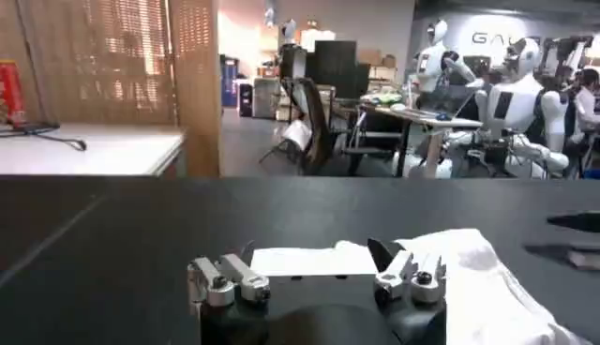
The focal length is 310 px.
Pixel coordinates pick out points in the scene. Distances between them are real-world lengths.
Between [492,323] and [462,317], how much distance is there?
0.03m

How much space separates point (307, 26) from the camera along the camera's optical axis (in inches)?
236.96

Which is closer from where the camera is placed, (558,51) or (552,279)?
(552,279)

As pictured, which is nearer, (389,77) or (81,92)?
(81,92)

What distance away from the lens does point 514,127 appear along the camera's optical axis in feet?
6.04

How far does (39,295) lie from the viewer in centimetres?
31.9

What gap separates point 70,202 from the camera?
53.0cm

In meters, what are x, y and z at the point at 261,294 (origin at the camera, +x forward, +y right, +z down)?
(0.125, -0.015, 0.050)

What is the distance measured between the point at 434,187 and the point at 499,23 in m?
6.29

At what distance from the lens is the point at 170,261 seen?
38.4cm

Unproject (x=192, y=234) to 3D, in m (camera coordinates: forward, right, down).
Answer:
(0.448, -0.153, 0.091)

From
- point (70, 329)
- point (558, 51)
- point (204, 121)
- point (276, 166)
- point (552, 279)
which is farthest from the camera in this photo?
point (276, 166)

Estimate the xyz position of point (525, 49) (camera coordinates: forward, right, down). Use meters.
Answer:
(1.824, 1.353, -0.732)

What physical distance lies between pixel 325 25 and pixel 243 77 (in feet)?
6.29

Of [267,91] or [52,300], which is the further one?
[267,91]

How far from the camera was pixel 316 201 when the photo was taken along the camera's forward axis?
1.885ft

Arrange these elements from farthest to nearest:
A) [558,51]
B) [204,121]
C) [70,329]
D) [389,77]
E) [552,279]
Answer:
[389,77] → [558,51] → [204,121] → [552,279] → [70,329]

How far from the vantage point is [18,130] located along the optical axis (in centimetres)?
101.7

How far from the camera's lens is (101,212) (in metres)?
0.50

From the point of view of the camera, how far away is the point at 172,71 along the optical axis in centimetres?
128.3

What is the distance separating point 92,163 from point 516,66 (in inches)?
88.50

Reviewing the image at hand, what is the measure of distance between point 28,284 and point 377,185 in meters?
0.58

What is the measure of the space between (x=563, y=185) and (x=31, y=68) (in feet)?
5.90
